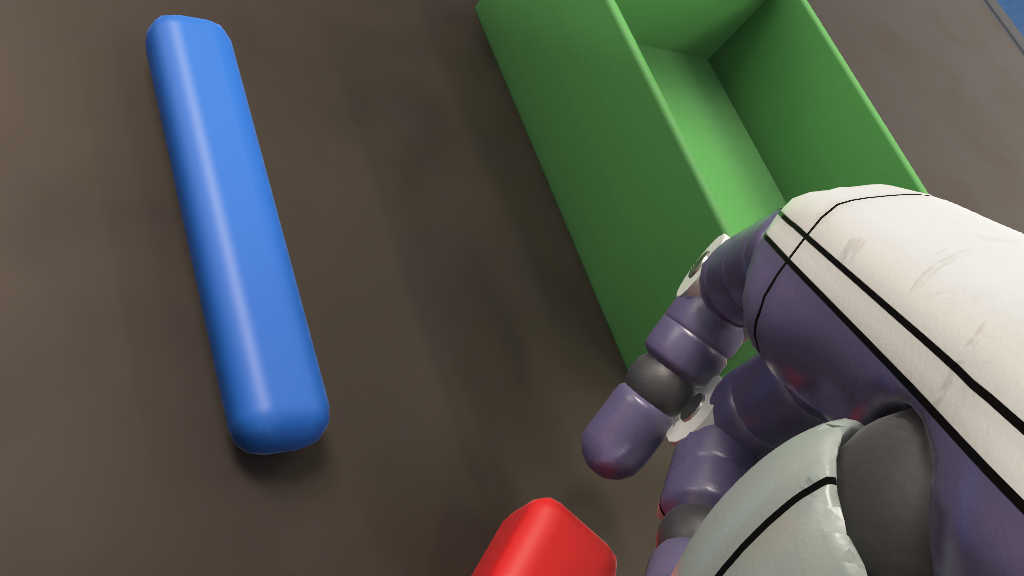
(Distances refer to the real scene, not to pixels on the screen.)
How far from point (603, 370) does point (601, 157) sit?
5.5cm

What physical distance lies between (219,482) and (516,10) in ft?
0.528

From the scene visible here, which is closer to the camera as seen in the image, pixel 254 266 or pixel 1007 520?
pixel 1007 520

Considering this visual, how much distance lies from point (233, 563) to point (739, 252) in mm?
98

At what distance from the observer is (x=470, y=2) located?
0.272 metres

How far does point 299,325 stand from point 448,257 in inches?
2.16

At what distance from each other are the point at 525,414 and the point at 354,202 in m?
0.062

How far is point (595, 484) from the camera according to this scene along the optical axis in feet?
0.645

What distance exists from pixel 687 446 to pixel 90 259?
0.374ft

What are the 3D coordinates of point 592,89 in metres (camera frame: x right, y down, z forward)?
(0.021, -0.052, 0.229)

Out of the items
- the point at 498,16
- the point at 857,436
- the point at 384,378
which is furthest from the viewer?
the point at 498,16

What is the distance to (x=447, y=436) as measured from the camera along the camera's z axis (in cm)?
18.2

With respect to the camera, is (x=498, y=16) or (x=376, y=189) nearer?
(x=376, y=189)

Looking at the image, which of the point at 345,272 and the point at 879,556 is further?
the point at 345,272

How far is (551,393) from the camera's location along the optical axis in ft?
0.669

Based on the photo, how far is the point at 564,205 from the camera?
0.781 feet

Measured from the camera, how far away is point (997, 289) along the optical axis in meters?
0.081

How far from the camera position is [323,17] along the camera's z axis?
0.230m

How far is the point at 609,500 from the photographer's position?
0.644ft

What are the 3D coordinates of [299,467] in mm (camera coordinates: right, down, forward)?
(-39, 33, 161)

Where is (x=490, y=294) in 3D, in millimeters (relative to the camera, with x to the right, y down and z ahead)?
(-5, 2, 210)

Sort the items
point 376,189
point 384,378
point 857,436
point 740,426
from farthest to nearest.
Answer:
point 376,189 → point 384,378 → point 740,426 → point 857,436

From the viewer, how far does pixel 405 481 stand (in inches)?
6.73
